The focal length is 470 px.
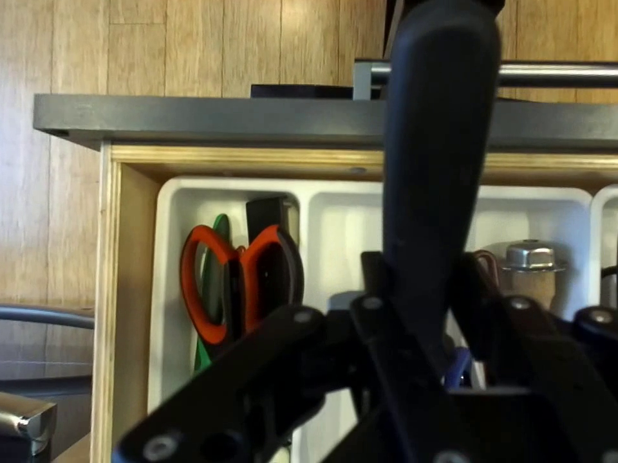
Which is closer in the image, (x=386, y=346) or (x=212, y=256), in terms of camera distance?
(x=386, y=346)

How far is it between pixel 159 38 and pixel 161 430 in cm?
121.9

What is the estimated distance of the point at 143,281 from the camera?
312mm

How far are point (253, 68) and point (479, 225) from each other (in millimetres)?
913

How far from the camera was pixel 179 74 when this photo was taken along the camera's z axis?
114.4 cm

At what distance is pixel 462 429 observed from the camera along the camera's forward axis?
0.074 m

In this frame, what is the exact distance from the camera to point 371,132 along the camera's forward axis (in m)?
0.243

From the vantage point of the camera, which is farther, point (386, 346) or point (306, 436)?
point (306, 436)

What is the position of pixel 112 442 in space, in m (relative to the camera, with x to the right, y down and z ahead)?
(-0.114, 0.124, 0.281)

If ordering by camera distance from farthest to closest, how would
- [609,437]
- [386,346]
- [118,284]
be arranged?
[118,284] > [386,346] > [609,437]

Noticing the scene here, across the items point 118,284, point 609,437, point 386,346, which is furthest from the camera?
point 118,284

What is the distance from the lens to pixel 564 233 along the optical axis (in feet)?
1.020

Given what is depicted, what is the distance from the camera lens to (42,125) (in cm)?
25.6

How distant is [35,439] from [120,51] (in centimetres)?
102.8

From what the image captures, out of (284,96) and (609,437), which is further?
(284,96)

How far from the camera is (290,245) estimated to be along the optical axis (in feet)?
0.989

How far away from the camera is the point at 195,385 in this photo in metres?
0.096

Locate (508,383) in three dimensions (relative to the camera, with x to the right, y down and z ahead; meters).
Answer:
(0.047, 0.036, 0.110)

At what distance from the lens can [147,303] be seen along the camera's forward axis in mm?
316

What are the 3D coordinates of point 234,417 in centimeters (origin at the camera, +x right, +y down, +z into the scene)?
(-1.4, 3.5, 8.8)

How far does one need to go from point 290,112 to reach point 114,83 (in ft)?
3.494

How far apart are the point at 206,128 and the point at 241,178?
0.223 ft

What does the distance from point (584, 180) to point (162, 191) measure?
0.269 meters
